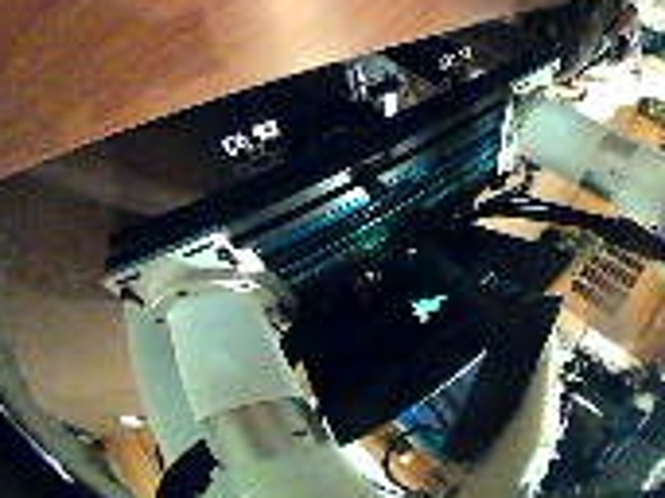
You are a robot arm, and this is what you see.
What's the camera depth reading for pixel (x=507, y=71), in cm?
The depth is 27 centimeters.
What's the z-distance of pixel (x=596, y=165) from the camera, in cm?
Roughly 25 centimeters.
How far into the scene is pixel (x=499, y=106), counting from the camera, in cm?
Roughly 29 centimeters.
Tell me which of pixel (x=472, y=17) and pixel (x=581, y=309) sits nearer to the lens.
Pixel (x=472, y=17) is closest.
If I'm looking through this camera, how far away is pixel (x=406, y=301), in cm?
That's 44 centimeters.
